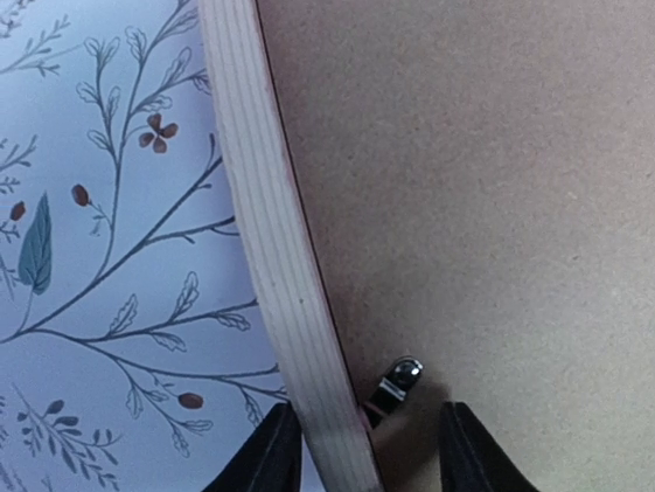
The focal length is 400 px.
* **fingers to the small metal turn clip @ (x=403, y=375) forward along the approach axis:** 1 cm.
